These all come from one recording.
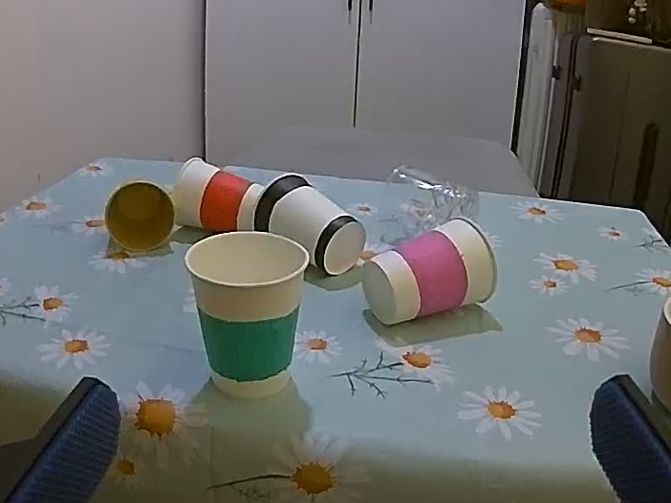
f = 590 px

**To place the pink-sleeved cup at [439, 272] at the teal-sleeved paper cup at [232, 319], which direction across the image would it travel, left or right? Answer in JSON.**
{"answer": "left"}

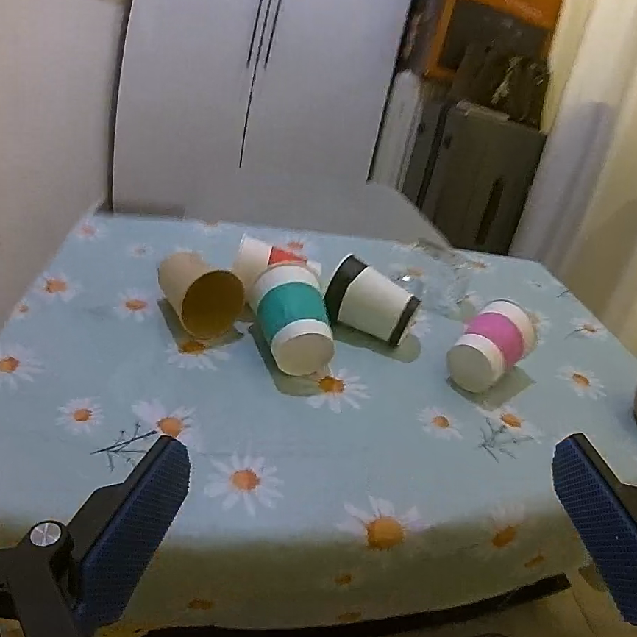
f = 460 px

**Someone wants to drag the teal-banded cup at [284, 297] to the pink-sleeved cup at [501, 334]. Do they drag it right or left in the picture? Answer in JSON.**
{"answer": "right"}

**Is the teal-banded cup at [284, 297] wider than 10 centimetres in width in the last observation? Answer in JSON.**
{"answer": false}

